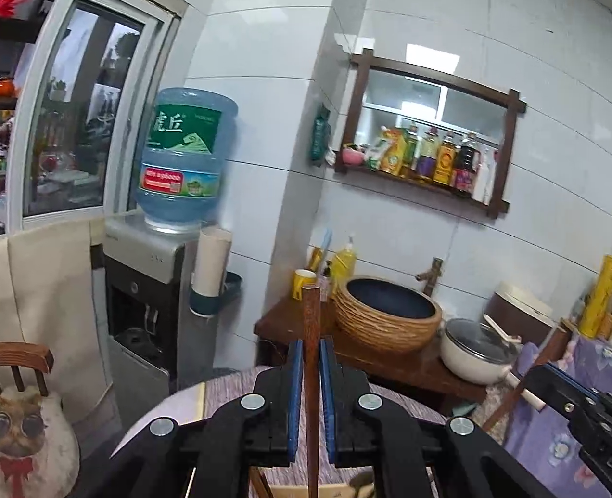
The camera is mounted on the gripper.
Q1. which of the surface at x=103, y=340 and the surface at x=355, y=231 does the camera see from farther away
A1. surface at x=355, y=231

Q2. which of the surface at x=306, y=268 and the surface at x=241, y=60 does the camera see from farther away
A2. surface at x=306, y=268

Q3. which of the surface at x=410, y=338 and the surface at x=357, y=250 does the camera see from farther away
A3. surface at x=357, y=250

Q4. Can you measure the surface at x=241, y=60 to the surface at x=355, y=231? Give it in cm.
A4. 80.9

Q5. How far is the surface at x=87, y=368 from me, looking through this camera? Give it in cm.
A5. 76.4

Q6. How far do you reckon the surface at x=103, y=340 is from the surface at x=306, y=268? Give it in cm.
A6. 87.8

